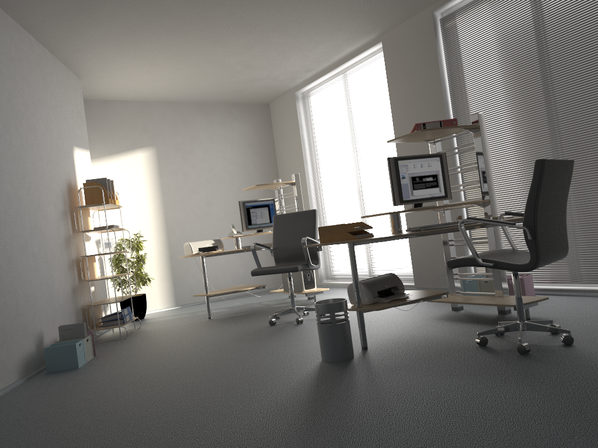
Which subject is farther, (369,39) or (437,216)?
(369,39)

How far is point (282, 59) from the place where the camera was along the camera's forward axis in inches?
253

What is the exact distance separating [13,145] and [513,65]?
14.3ft

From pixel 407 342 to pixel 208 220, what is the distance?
4821mm

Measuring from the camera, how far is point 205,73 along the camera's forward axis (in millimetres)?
6567

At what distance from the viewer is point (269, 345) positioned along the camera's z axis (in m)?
3.96

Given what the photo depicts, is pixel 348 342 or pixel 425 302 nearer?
pixel 348 342

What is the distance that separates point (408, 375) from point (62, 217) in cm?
380

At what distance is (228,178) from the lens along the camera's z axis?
796cm

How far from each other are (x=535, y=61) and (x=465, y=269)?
2.08m

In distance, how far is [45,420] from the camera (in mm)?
2777

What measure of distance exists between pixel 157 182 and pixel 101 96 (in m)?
1.36

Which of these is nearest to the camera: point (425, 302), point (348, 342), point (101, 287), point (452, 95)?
point (348, 342)

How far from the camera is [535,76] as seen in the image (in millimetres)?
4543

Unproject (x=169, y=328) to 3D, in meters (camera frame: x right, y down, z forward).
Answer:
(-1.38, 1.11, 5.53)

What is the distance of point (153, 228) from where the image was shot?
24.0 feet

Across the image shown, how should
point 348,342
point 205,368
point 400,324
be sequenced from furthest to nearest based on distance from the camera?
point 400,324, point 205,368, point 348,342

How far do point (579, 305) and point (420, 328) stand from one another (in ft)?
4.08

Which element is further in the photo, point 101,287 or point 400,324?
point 101,287

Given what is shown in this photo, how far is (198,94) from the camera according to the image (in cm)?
741

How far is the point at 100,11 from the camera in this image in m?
4.56

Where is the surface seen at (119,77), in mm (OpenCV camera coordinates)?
(-2181, -1784, 6289)

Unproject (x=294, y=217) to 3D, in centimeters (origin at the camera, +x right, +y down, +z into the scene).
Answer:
(-5, -7, 528)
